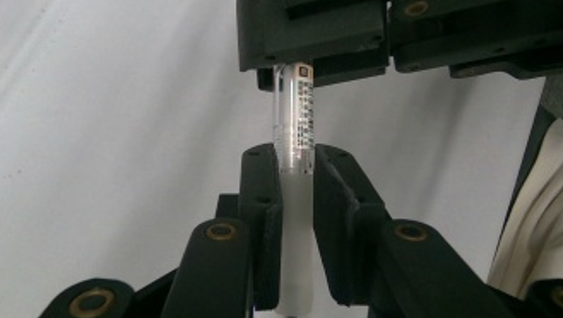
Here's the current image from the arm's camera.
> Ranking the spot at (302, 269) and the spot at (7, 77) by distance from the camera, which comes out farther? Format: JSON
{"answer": "spot at (7, 77)"}
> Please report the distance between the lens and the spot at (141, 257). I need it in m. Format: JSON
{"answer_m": 0.155}
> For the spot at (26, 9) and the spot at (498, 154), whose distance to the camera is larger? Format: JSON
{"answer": "spot at (498, 154)"}
